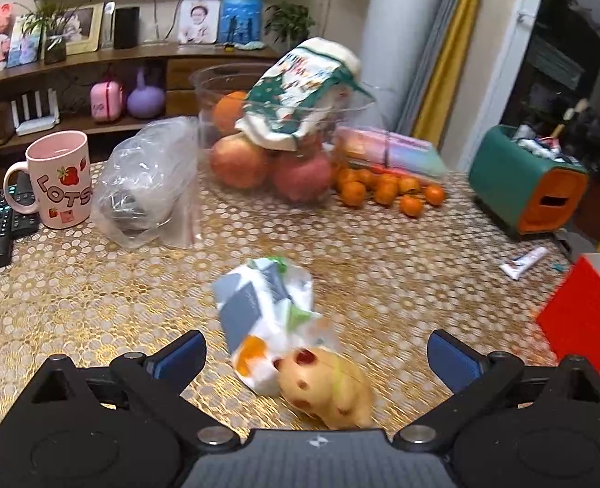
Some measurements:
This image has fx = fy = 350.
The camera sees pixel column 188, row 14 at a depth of 139 cm.
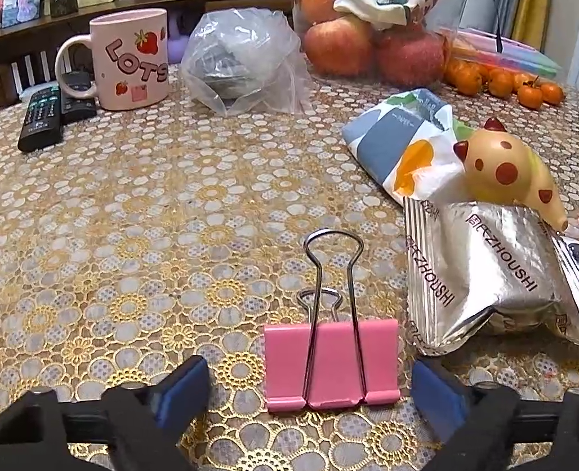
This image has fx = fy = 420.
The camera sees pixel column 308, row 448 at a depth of 14 cm.
